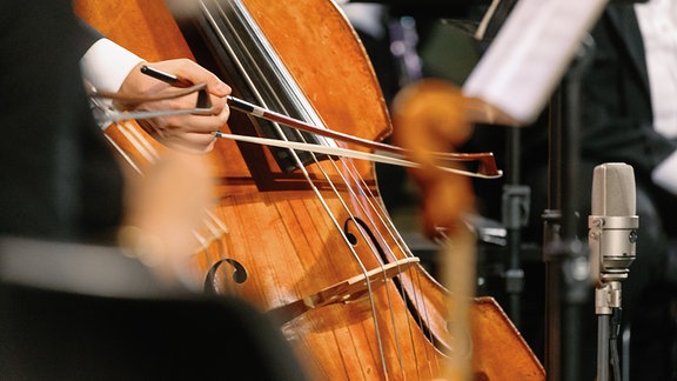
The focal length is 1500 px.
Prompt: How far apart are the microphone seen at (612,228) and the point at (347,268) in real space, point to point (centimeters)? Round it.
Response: Approximately 45 cm

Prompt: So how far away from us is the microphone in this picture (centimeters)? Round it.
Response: Approximately 213 cm

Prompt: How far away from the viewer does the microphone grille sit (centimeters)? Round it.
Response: Approximately 213 cm

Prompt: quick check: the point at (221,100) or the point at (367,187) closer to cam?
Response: The point at (221,100)

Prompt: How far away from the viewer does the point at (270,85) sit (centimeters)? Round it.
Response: Approximately 193 cm

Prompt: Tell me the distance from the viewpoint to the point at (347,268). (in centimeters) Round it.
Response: Approximately 189 cm

